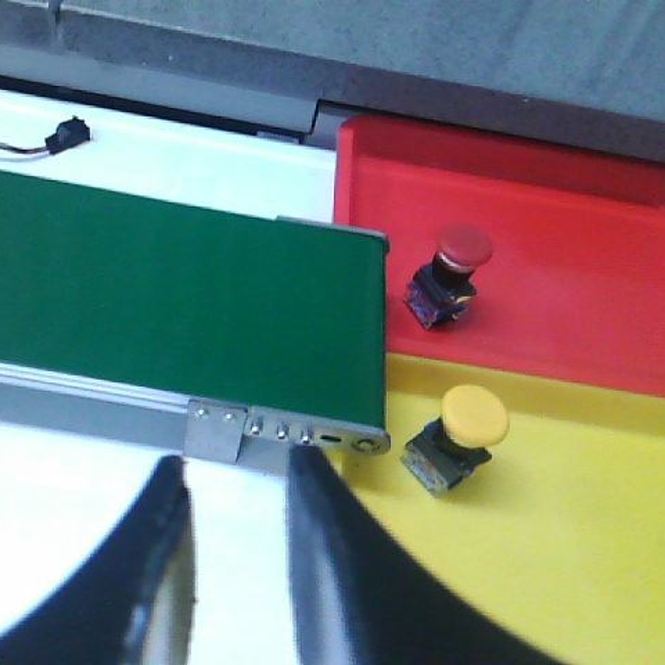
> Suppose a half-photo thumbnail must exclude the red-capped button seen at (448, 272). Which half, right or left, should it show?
left
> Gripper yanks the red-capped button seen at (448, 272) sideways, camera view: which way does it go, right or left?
left
